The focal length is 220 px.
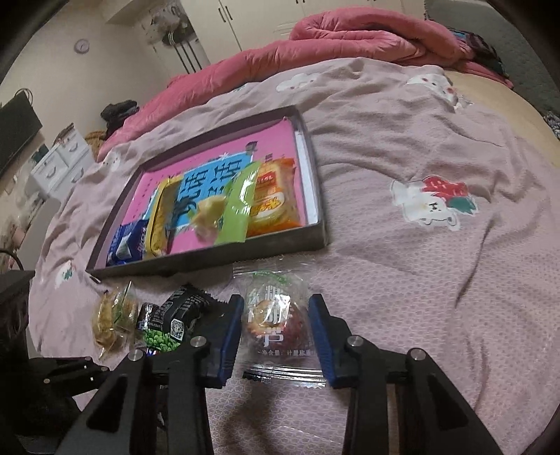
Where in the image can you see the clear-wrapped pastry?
[277, 322]

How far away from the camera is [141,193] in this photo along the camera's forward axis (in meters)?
0.31

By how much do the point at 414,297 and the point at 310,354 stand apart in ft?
0.23

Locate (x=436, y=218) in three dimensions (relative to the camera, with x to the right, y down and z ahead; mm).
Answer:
(127, -21, 136)

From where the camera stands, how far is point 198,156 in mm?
307

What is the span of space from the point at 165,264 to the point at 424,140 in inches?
11.57

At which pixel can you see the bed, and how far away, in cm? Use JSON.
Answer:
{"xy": [420, 280], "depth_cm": 11.5}

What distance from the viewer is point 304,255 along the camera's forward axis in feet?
0.51

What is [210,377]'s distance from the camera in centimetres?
6.3

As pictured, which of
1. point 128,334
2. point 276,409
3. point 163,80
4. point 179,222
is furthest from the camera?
point 163,80

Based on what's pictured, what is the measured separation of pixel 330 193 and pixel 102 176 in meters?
0.64

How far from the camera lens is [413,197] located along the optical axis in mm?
163

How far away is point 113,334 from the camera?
160 millimetres

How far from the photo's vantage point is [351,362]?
69mm

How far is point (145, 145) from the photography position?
40.5 cm

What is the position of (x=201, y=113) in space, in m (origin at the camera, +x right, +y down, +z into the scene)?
(-0.178, -0.308, 0.412)

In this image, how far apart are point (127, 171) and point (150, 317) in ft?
1.30

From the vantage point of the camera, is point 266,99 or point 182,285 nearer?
point 182,285

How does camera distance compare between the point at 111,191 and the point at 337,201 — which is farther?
the point at 111,191
